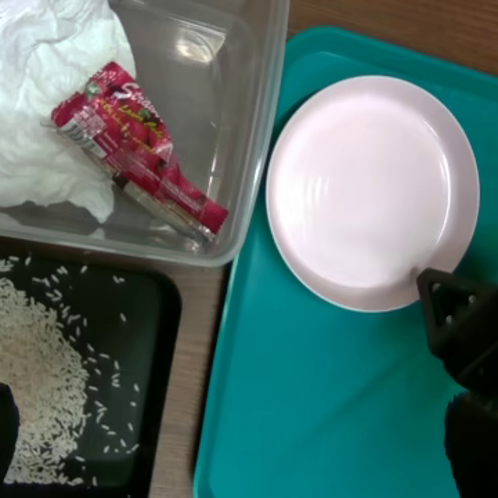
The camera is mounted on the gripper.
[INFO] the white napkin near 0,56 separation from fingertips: 29.1 centimeters
